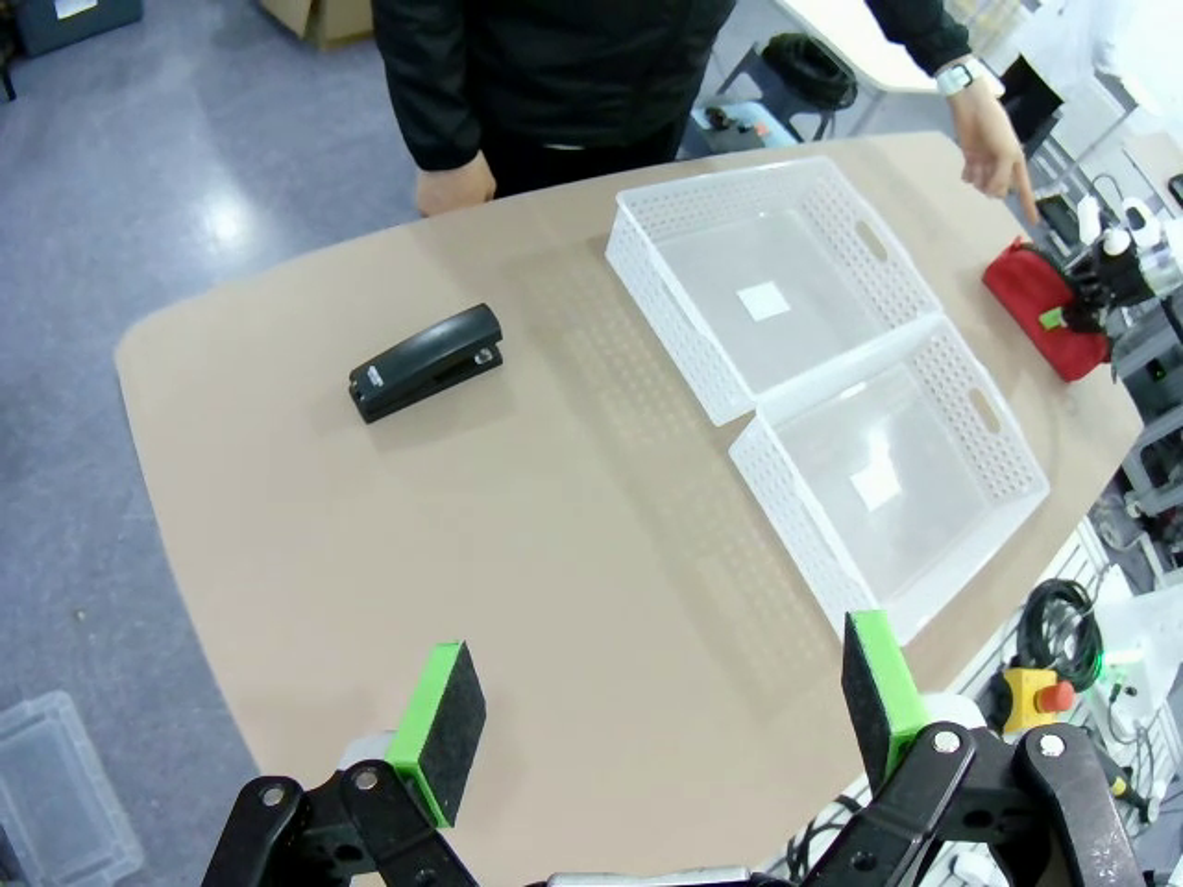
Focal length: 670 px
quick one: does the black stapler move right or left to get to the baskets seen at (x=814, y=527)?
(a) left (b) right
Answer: b
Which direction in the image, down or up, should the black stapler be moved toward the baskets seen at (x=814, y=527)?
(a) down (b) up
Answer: a
